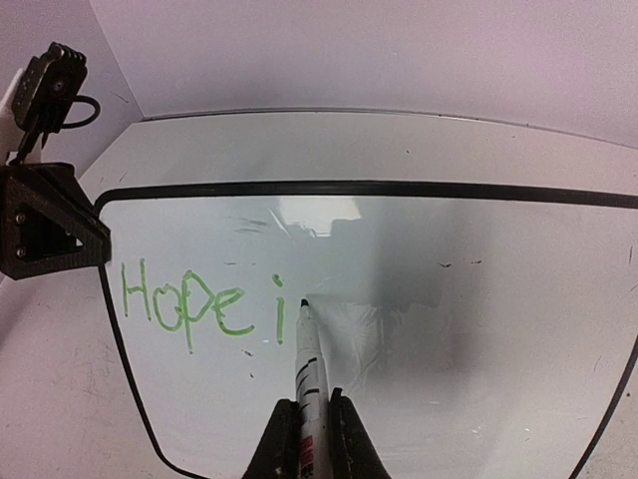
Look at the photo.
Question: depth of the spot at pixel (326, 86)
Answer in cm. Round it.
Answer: Somewhere near 57 centimetres.

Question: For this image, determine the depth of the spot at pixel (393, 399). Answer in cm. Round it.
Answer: 16 centimetres from the camera.

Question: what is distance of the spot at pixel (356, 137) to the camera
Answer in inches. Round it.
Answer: Looks like 19 inches.

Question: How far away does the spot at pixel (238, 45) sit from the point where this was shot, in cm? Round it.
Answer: Estimated at 55 centimetres.

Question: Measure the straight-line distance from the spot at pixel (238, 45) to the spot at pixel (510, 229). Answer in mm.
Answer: Just about 591 millimetres.

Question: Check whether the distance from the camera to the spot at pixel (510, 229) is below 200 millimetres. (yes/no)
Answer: yes

